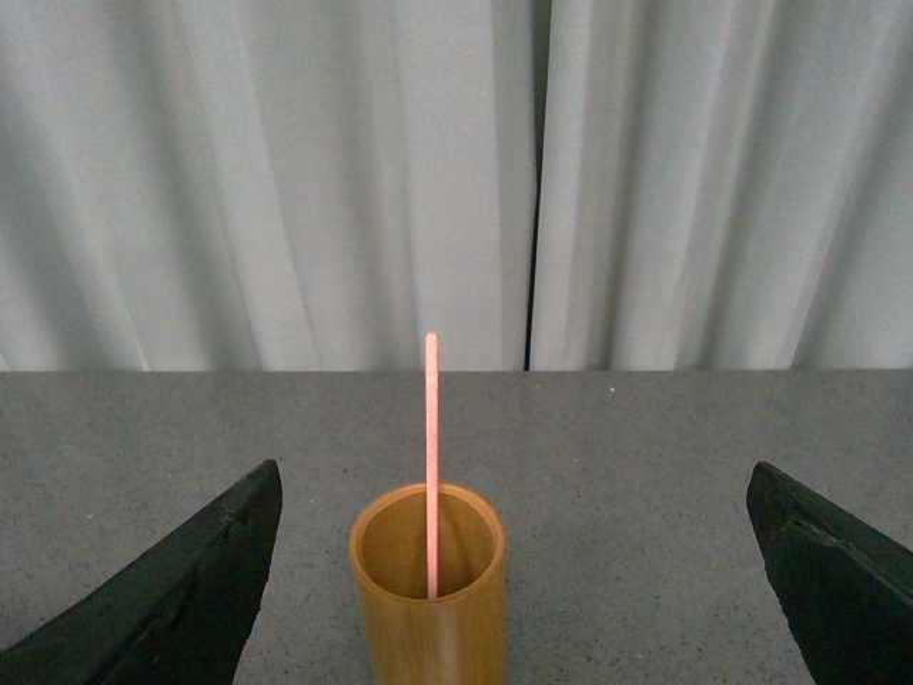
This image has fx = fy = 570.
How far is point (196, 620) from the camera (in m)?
0.074
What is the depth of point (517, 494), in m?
0.496
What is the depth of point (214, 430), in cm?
58.6
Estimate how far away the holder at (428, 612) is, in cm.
27.5
